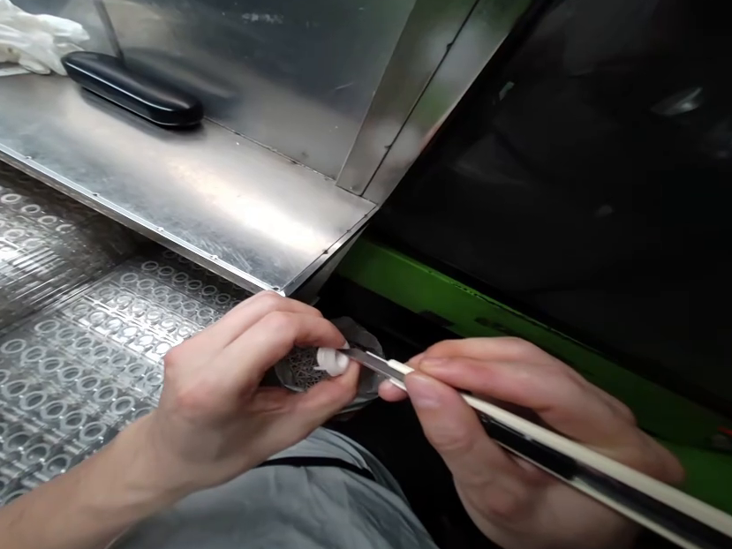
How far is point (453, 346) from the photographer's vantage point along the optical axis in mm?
129

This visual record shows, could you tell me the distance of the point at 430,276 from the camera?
544 millimetres

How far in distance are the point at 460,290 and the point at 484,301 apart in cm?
5.1

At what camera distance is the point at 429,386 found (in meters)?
0.112

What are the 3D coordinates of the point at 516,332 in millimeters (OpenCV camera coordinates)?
(315, 159, 618)

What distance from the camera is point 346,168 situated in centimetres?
23.9

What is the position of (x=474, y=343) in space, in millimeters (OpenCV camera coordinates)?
(46, 39, 126)

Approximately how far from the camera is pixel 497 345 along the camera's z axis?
4.82 inches

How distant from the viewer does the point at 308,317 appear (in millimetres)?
122

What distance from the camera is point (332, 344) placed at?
5.38 inches

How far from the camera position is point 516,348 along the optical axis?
12.0 centimetres

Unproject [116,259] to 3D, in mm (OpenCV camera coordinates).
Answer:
(-466, -37, 480)

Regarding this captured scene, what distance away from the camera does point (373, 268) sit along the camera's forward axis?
616 millimetres
